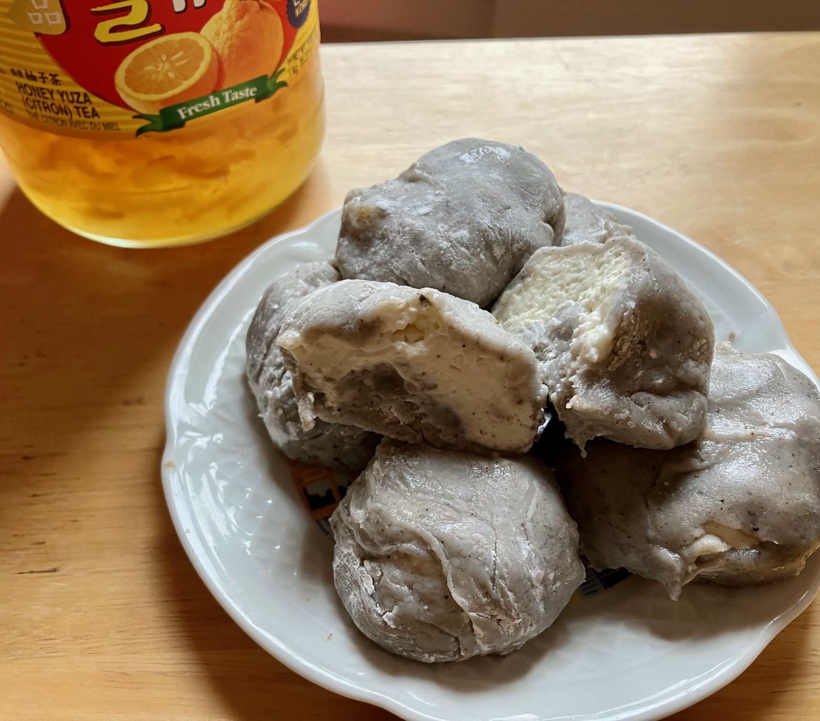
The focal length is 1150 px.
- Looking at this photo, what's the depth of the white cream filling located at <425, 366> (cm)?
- about 28.3cm
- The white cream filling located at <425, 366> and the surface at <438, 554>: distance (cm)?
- about 4.5cm
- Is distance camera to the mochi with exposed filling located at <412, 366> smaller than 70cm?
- yes
